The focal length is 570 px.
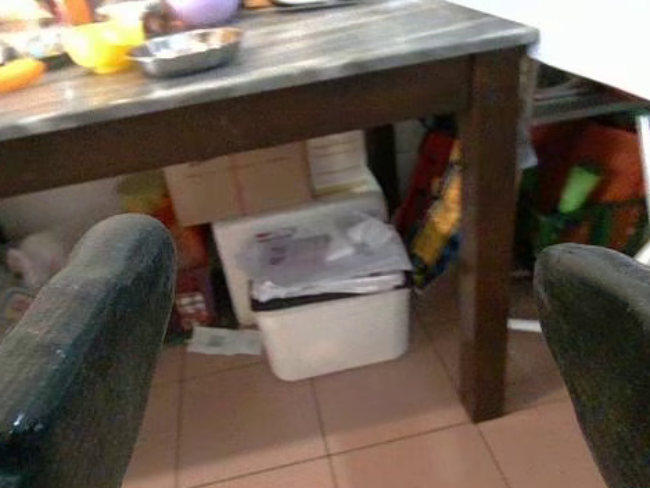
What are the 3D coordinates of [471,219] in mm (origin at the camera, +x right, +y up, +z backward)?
(214, 37, -823)

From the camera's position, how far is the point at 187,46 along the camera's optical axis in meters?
0.761

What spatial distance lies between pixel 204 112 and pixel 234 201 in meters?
0.557

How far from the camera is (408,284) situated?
3.460ft

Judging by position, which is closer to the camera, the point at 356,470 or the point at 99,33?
the point at 99,33

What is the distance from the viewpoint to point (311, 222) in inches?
47.42

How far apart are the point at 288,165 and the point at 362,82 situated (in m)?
0.550

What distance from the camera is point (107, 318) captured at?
0.228 feet

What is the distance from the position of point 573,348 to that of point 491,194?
735 millimetres

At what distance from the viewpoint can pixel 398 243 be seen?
1084 mm

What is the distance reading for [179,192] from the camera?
3.844ft

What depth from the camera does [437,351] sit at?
1213 millimetres

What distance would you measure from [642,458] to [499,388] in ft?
3.273

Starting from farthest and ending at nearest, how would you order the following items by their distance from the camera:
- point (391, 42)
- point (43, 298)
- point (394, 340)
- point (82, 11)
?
point (394, 340), point (82, 11), point (391, 42), point (43, 298)

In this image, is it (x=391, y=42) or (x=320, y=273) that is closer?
(x=391, y=42)

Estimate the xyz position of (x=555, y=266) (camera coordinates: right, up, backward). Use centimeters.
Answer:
(3.8, -0.4, -9.4)

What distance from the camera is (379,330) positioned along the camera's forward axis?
1.120 m

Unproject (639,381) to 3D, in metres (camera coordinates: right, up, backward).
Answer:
(0.041, -0.018, -0.073)

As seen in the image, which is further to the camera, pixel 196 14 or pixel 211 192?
pixel 211 192

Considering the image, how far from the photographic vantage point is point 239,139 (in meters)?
0.678

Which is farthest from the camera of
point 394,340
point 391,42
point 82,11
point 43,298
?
point 394,340

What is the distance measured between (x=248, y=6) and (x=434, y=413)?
850 mm

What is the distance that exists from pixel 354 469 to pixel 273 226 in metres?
0.510
